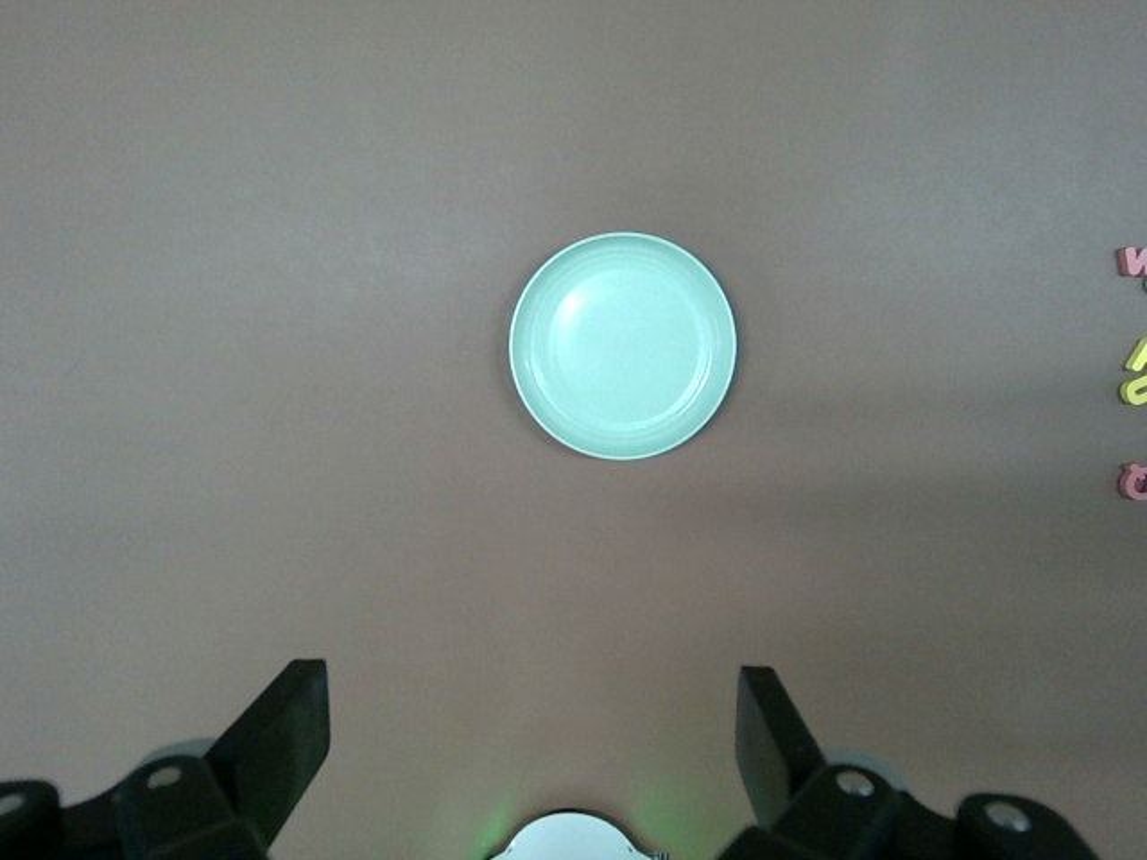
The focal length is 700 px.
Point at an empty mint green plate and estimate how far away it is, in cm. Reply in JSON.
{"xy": [622, 346], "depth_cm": 63.2}
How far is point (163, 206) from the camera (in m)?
0.622
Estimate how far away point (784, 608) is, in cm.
67.9
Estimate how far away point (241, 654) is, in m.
0.703
